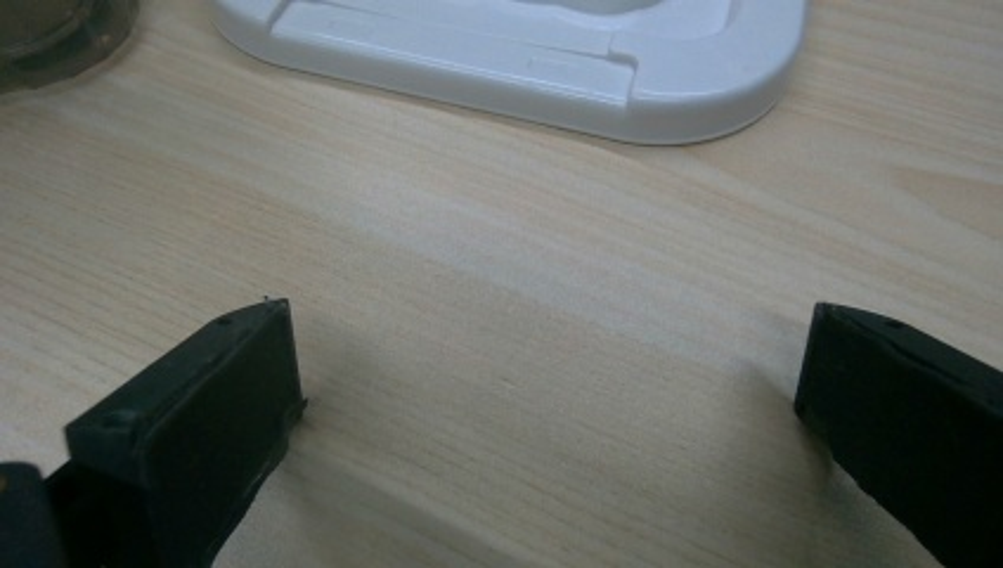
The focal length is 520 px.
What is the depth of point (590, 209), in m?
0.117
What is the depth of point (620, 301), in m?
0.107
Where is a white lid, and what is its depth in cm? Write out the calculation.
Location: (649, 72)
Opposite edges: (313, 72), (786, 72)
Size in the image = 786 − 313 = 473 px
True size ≈ 11.9 cm
Distance from the camera = focal length × true size / size in the image = 520 × 11.9 / 473 = 13.1 cm
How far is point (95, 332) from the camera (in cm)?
10.4
